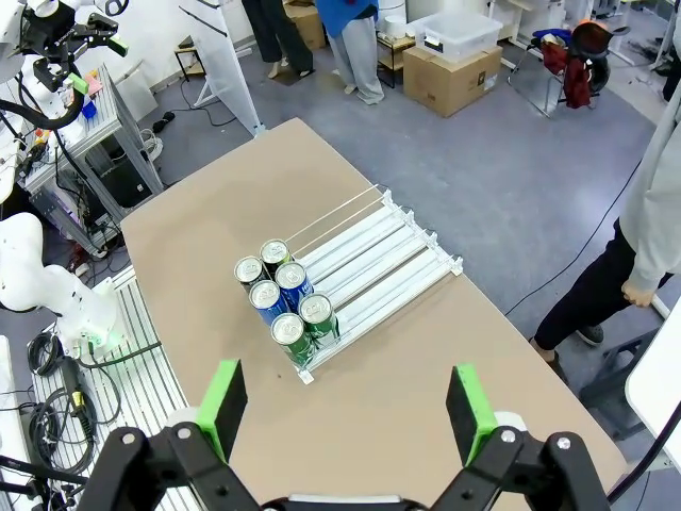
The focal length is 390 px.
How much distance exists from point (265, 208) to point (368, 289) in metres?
0.330

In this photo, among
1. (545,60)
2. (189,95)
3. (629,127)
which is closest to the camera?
(545,60)

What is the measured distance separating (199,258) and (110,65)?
9.071 feet

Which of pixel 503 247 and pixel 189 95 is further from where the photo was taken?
pixel 189 95

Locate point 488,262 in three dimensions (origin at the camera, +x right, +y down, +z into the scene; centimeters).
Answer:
(71.9, -1.4, 175.3)

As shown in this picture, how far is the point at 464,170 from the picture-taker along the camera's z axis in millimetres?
2050

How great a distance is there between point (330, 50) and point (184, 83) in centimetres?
130.5

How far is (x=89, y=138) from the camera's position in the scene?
147.1 centimetres

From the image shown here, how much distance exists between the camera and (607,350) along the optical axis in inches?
55.47

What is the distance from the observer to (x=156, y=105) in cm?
277.4

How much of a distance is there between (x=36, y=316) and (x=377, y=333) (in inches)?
91.36

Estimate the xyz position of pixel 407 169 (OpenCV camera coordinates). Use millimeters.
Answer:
(379, -537, 2091)

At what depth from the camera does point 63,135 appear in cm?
138.1

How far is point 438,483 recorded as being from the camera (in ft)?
1.822

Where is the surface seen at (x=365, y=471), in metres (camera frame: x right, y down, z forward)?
(0.044, 0.347, 0.582)

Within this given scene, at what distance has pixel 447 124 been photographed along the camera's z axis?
2254mm

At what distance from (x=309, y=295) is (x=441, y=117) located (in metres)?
2.076

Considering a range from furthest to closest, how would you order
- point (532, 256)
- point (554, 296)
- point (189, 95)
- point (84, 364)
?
point (189, 95), point (532, 256), point (554, 296), point (84, 364)

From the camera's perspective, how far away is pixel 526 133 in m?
2.158

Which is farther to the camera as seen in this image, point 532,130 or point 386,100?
point 386,100

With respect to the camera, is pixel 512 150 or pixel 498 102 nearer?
pixel 512 150

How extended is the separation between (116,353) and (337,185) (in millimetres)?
736

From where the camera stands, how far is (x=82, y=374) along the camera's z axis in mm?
861
